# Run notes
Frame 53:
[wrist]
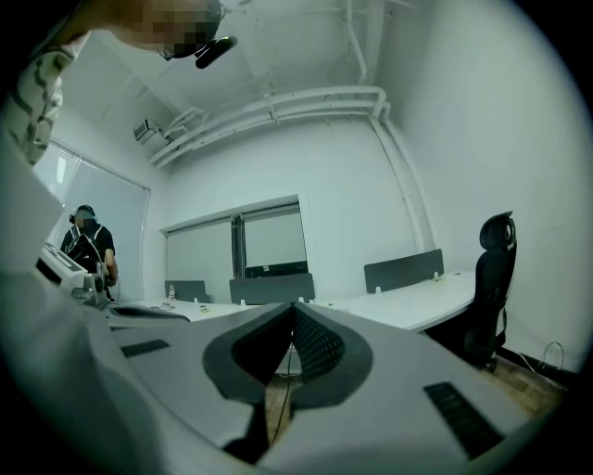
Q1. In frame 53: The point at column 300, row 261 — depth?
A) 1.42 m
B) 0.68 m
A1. A

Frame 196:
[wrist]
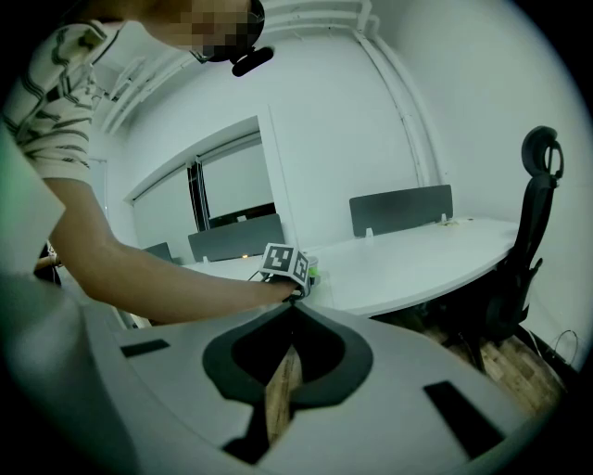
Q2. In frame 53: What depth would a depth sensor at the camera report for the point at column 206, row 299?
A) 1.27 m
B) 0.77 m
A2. A

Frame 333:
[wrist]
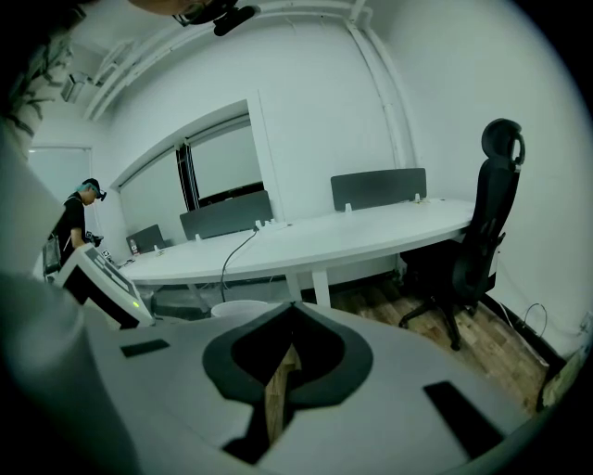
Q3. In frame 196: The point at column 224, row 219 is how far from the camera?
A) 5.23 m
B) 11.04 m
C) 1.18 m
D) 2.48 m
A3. C

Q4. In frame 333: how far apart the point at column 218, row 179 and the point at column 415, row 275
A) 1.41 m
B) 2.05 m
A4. B

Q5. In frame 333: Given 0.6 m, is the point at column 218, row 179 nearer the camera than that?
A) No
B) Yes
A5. A

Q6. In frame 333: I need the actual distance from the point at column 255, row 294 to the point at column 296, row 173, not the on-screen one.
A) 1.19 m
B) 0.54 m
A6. A

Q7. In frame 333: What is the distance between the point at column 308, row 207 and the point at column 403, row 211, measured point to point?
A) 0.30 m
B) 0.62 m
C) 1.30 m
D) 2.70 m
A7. B

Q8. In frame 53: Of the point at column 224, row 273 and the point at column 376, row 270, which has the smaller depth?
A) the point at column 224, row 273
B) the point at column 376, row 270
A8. B

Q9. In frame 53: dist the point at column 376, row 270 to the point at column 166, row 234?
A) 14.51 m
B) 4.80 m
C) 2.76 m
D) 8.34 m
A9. C

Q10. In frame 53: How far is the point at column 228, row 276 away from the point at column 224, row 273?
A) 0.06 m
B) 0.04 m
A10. A

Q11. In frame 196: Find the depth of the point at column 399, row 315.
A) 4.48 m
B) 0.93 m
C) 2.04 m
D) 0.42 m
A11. B

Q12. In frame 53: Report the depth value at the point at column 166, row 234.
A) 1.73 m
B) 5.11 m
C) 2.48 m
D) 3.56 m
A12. A

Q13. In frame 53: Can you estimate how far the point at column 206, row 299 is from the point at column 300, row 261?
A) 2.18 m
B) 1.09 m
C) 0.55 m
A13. B

